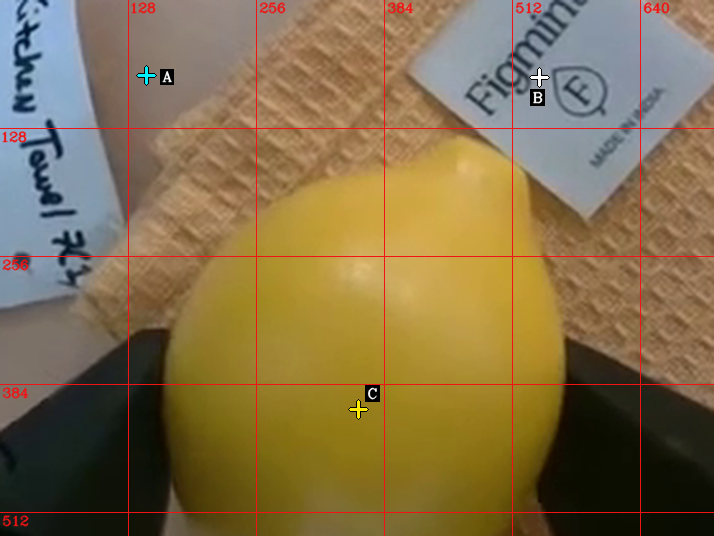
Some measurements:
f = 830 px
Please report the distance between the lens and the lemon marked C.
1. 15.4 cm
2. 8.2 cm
2.
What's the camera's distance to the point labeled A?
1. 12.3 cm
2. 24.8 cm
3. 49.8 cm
1.
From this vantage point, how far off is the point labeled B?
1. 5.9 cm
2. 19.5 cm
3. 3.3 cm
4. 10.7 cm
4.
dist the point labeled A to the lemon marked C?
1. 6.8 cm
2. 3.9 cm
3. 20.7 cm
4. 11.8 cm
1.
